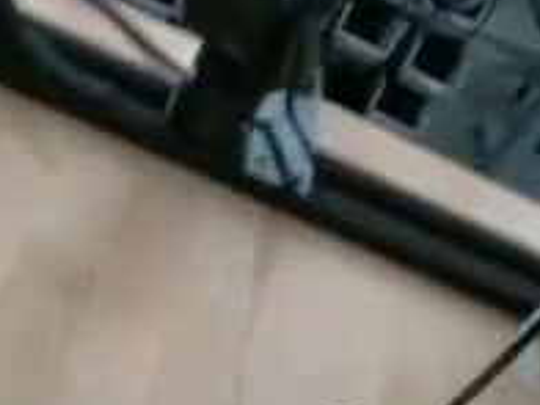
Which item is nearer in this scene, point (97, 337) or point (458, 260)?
point (97, 337)

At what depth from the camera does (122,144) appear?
62.6cm

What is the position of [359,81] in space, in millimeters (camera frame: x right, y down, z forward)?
(232, -314, 2430)

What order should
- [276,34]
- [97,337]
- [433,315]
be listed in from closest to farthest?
[97,337] → [276,34] → [433,315]

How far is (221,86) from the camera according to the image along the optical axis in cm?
61.2

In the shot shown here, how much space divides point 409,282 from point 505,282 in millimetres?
82

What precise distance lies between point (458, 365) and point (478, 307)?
76 millimetres

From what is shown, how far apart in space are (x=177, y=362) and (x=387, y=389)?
0.144m

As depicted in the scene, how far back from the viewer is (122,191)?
0.586 metres

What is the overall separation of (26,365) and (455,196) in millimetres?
436

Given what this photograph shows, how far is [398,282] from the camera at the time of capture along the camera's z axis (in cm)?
65.1

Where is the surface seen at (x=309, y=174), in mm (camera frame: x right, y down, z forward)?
(28, -18, 659)

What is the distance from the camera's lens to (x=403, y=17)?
7.478 ft

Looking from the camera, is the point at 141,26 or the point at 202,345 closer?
the point at 202,345

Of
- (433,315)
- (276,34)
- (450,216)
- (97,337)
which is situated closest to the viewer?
(97,337)

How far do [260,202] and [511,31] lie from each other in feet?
10.552

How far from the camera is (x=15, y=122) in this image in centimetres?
59.0

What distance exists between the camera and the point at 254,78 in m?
0.603

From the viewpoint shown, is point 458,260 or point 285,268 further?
point 458,260

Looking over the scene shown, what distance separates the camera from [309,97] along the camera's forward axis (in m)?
0.639

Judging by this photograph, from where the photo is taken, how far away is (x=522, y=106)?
3.081 meters

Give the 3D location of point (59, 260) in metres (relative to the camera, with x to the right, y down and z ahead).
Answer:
(-0.124, 0.034, 0.513)

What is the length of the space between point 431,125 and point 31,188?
7.981 feet
